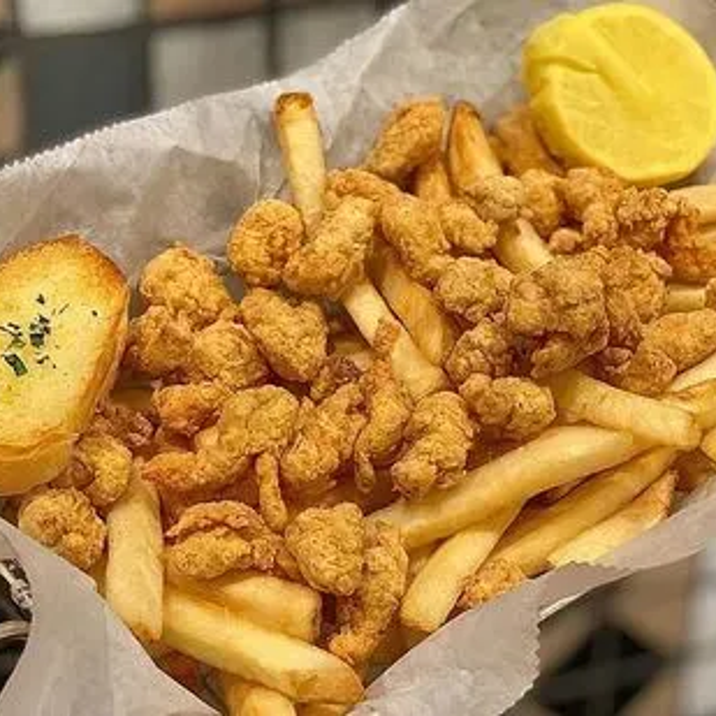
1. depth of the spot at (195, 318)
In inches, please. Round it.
30
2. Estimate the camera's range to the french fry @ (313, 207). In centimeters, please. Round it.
81
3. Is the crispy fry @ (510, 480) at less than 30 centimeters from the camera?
Nope.
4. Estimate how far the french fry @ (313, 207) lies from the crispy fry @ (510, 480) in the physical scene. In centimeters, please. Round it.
12
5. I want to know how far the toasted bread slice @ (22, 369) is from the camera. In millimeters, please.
726
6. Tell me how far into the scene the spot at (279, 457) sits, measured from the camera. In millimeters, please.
733
